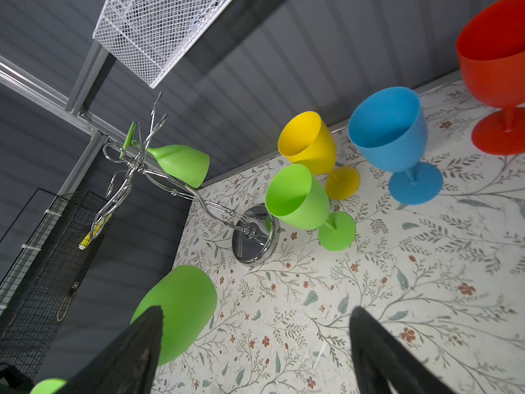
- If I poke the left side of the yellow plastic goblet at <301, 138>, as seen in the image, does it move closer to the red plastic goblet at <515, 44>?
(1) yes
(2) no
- 1
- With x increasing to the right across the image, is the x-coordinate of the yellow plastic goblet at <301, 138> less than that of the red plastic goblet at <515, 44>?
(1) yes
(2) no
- 1
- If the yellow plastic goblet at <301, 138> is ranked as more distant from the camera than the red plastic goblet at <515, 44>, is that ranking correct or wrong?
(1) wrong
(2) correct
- 2
